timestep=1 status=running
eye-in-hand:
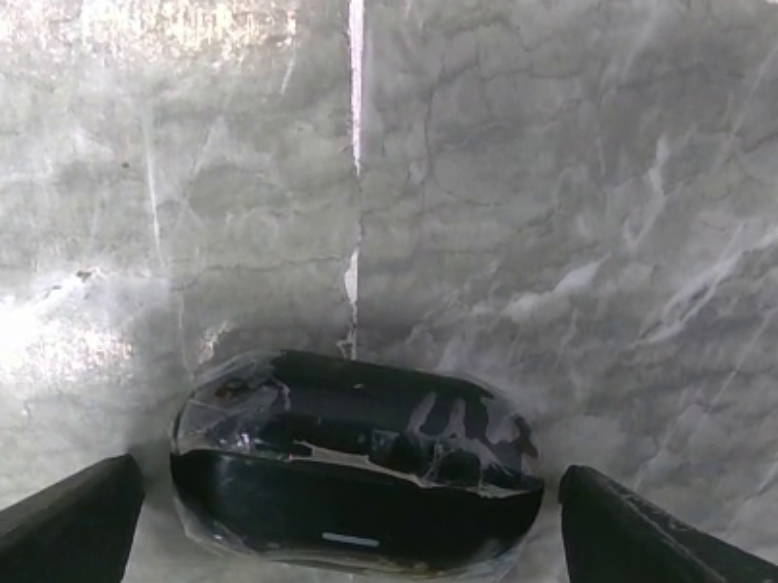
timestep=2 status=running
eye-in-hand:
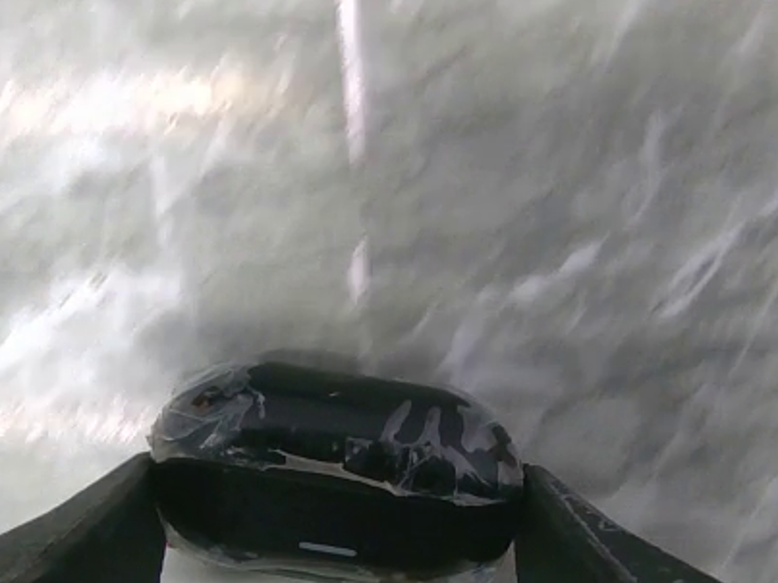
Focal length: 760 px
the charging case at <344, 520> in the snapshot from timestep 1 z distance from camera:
5.0 inches.
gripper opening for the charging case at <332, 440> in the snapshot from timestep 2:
1.4 inches.
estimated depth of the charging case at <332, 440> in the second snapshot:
4.8 inches.
